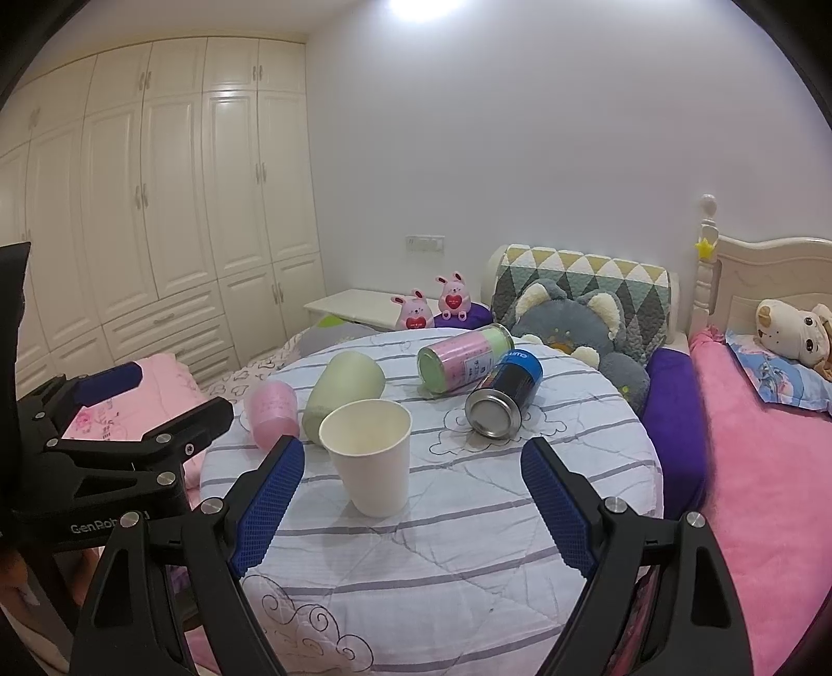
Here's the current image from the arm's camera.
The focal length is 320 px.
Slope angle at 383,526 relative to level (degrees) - 0 degrees
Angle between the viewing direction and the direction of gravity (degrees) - 68 degrees
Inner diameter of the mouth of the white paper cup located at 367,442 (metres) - 0.066 meters
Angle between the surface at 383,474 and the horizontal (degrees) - 83 degrees
